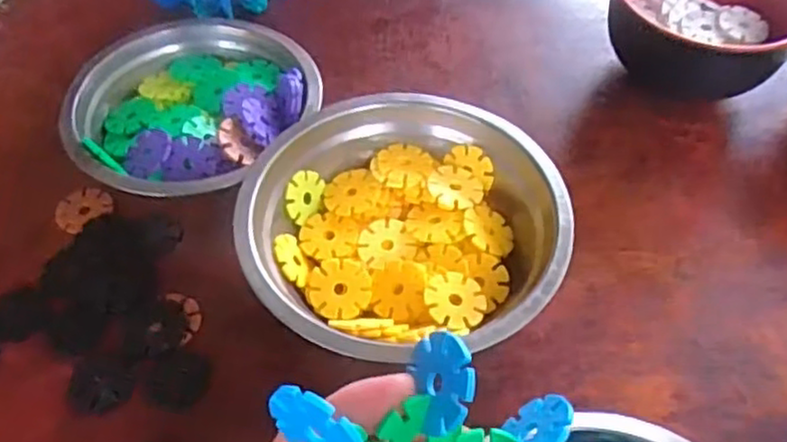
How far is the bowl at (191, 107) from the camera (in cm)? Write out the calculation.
Opposite edges: (58, 132), (322, 76)
Physical span ≈ 16.3 cm
Span in the image = √((322 - 58)² + (132 - 76)²) = 270 px
Focal length ≈ 710 px
Distance = focal length × physical span / span in the image = 710 × 16.3 / 270 = 42.9 cm
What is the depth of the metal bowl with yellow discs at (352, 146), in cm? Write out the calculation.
Opposite edges: (232, 227), (573, 227)
Physical span ≈ 17.9 cm
Span in the image = 573 - 232 = 341 px
Distance = focal length × physical span / span in the image = 710 × 17.9 / 341 = 37.3 cm
